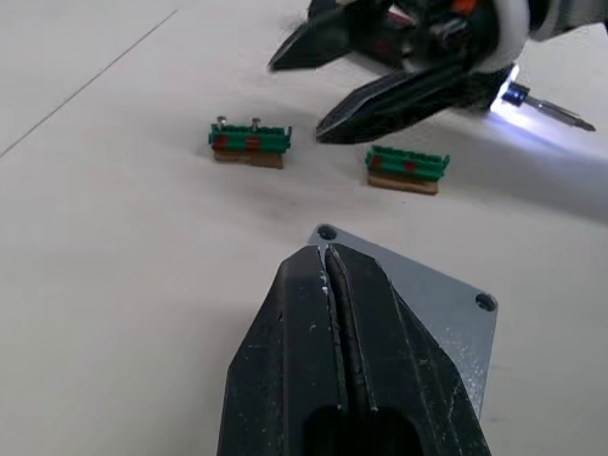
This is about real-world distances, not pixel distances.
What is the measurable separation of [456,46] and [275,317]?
20.3 cm

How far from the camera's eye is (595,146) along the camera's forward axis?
361mm

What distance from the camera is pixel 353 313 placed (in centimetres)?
6.9

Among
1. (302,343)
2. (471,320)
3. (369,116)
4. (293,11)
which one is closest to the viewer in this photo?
(302,343)

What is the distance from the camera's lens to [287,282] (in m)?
0.07

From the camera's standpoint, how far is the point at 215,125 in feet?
0.87

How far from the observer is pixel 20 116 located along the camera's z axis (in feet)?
0.88

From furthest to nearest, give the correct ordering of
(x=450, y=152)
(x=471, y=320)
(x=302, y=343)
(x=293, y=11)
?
(x=293, y=11)
(x=450, y=152)
(x=471, y=320)
(x=302, y=343)

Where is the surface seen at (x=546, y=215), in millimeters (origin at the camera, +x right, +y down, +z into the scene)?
(146, -7, 293)

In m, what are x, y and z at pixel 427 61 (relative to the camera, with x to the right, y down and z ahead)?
(0.062, -0.084, 0.242)

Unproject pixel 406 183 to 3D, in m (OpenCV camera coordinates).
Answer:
(0.059, -0.026, 0.280)

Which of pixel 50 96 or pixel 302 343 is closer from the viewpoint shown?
pixel 302 343

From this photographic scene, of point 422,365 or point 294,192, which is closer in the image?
point 422,365

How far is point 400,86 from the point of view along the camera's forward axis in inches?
9.62

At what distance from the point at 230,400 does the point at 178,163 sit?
222mm

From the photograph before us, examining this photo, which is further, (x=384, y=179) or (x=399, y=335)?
(x=384, y=179)

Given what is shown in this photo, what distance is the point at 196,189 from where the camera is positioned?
25.4 cm

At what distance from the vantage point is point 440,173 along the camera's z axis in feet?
0.92

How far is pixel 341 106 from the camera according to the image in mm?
265

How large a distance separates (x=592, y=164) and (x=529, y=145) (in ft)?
0.15

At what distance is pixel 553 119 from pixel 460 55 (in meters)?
0.18

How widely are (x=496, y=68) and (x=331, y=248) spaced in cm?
20.5

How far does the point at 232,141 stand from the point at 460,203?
0.14 m
